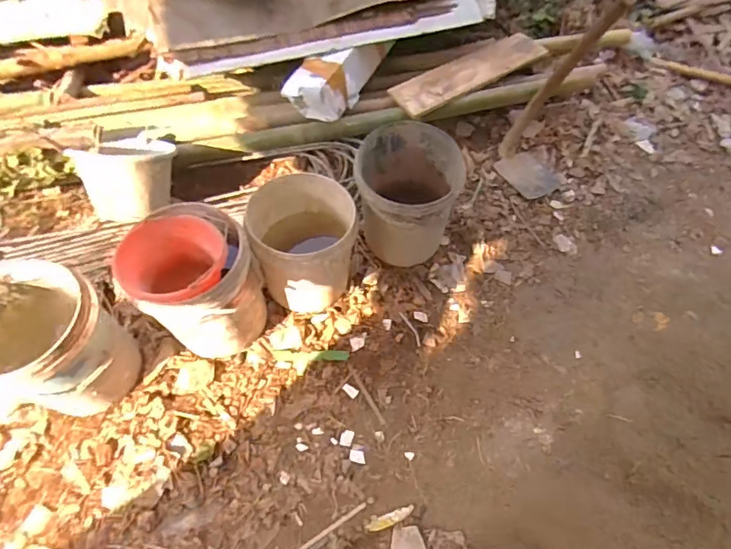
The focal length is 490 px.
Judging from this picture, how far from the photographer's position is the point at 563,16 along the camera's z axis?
1989 mm

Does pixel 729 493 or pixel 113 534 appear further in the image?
pixel 113 534

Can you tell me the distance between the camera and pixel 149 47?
1757 millimetres

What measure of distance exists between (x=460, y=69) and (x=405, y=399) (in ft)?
4.00

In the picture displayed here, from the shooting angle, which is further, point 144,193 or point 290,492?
point 144,193

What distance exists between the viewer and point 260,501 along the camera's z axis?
50.21 inches

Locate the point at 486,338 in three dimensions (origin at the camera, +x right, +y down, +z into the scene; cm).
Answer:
(37.5, 19.8, 146.7)

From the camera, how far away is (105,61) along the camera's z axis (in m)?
1.94

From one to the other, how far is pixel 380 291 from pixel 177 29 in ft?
3.92

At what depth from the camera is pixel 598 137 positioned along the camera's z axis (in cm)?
181.4

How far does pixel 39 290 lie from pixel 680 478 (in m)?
1.71

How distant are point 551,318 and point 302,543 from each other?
95.0cm

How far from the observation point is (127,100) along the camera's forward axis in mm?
1832

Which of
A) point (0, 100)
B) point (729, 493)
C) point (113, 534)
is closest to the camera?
point (729, 493)

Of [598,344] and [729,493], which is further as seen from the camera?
[598,344]

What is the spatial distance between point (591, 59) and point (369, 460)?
5.925ft

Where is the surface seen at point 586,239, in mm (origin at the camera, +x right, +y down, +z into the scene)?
(763, -122, 1615)

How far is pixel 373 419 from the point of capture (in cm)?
136.0

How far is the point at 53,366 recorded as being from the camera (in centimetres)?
115.1

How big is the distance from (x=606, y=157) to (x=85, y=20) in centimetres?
198.4

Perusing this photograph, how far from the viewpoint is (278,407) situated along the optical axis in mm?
1397

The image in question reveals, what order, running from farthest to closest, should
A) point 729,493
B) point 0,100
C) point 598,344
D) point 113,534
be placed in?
point 0,100, point 598,344, point 113,534, point 729,493

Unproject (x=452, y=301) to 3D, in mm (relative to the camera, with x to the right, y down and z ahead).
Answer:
(281, 85, 1539)
